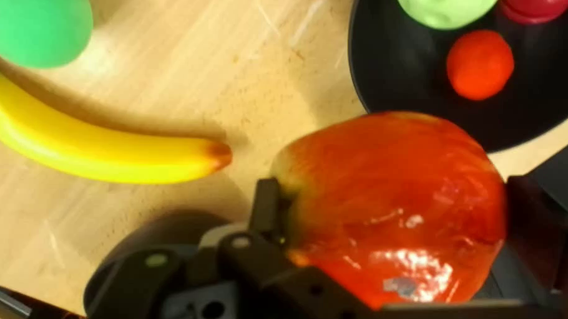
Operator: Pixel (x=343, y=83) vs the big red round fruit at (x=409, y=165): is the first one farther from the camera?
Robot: Yep.
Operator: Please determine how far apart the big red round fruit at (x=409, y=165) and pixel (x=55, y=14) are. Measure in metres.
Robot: They're about 0.23 m apart.
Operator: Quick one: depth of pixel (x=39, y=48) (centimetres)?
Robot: About 27 cm from the camera.
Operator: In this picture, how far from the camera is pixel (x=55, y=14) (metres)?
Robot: I'd say 0.27 m.
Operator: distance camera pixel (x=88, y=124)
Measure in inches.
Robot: That's 14 in.
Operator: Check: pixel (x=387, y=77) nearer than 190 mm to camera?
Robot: Nope.
